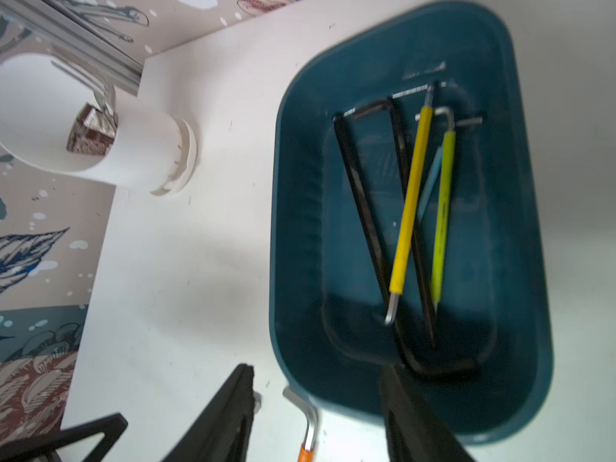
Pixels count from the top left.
I need the distance between the fingertips and the lime-sleeved key at pixel 442,220. Use m. Reply in plain English. Answer: The lime-sleeved key at pixel 442,220 sits 0.155 m from the gripper's fingertips.
I need the distance between the fingertips and the yellow-sleeved key at pixel 409,208. Use m. Reply in plain English. Answer: The yellow-sleeved key at pixel 409,208 sits 0.149 m from the gripper's fingertips.
